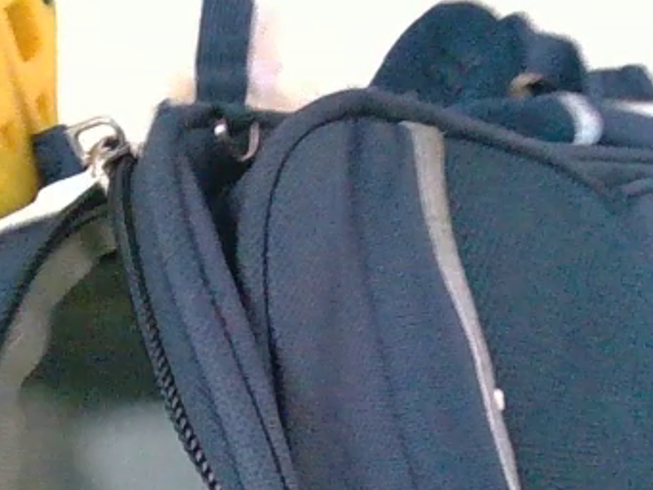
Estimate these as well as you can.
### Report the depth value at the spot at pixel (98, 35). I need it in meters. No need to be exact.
Roughly 0.35 m.

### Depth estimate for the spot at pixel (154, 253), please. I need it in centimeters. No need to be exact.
Roughly 11 cm.

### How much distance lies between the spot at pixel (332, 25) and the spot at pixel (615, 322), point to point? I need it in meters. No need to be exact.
Roughly 0.24 m.

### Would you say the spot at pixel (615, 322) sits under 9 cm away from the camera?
No.

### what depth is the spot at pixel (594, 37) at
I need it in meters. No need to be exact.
Roughly 0.45 m.

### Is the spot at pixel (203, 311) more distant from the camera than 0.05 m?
Yes.

